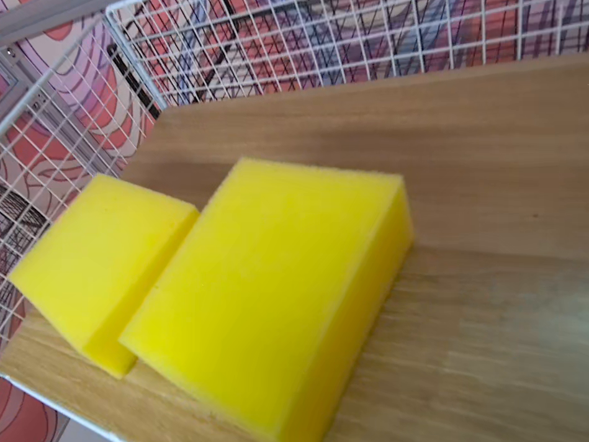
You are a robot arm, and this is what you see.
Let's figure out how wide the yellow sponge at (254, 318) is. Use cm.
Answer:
7.1
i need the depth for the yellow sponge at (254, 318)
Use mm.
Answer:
128
